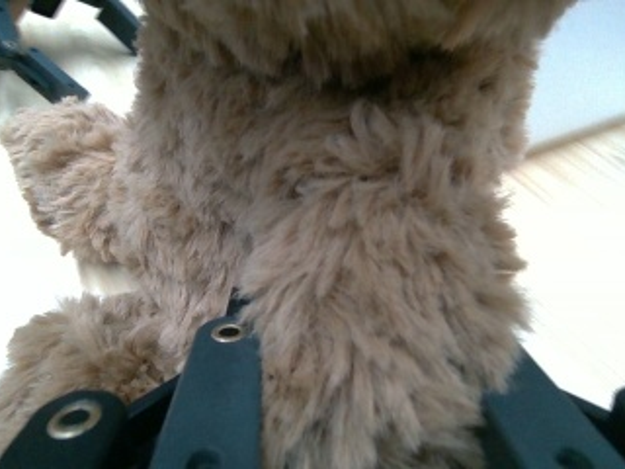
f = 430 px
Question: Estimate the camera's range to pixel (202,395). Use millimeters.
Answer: 61 millimeters

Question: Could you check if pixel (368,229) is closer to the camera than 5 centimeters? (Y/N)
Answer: N

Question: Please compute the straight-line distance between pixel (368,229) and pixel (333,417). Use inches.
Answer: 1.2 inches

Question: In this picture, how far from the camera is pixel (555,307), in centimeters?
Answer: 20.5 centimeters

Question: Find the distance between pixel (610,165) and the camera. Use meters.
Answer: 0.287 meters

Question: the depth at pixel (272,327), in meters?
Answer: 0.070 meters

